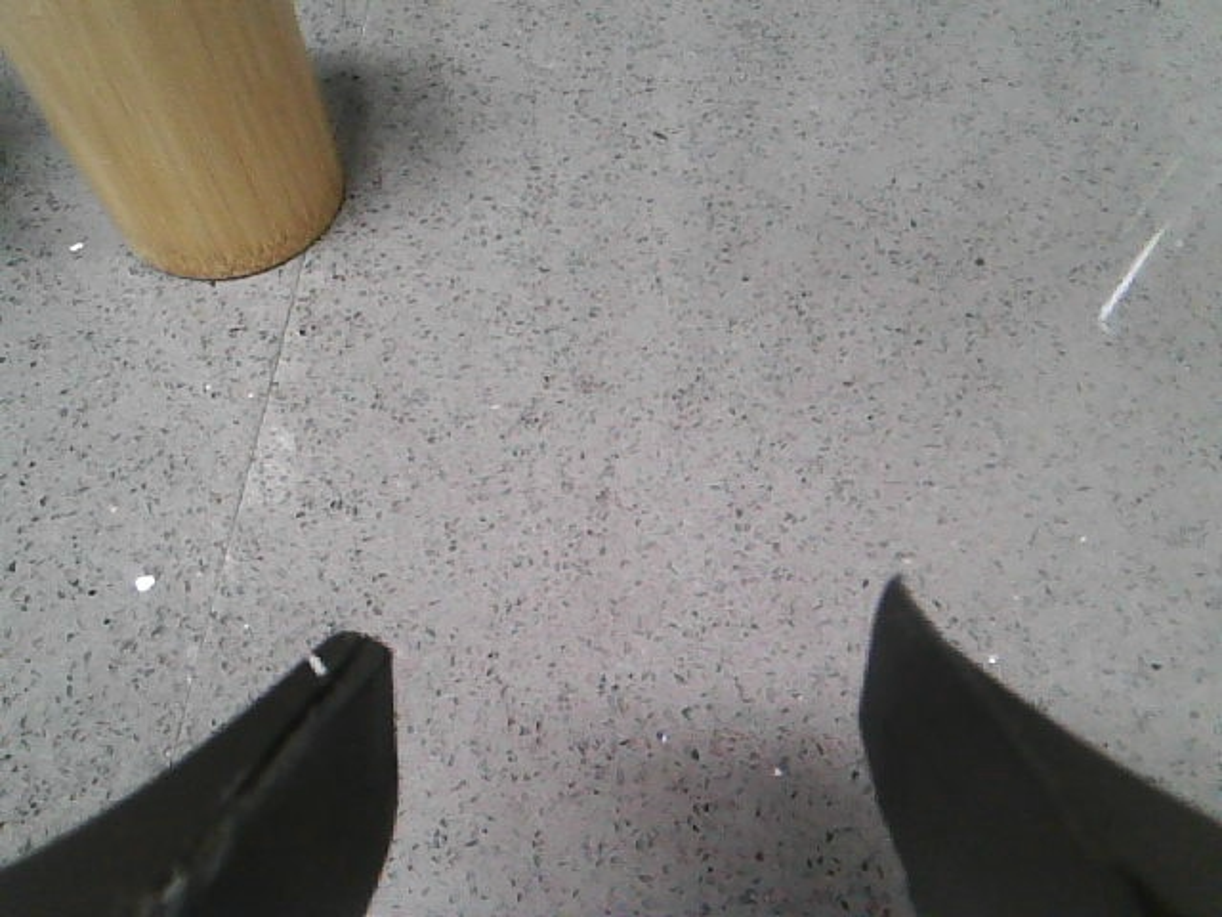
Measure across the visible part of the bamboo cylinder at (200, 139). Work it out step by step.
Actual size ≈ 8.2 cm
Edge pixels: (60, 139), (333, 139)
Apparent size = 333 - 60 = 273 px
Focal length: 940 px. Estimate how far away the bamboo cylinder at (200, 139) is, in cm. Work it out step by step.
Distance = focal length × actual size / apparent size = 940 × 8.2 / 273 = 28.2 cm
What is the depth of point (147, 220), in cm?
29.6
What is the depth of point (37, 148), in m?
0.35
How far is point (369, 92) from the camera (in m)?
0.37
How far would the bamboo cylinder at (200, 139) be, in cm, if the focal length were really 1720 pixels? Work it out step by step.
Distance = focal length × actual size / apparent size = 1720 × 8.2 / 273 = 51.7 cm
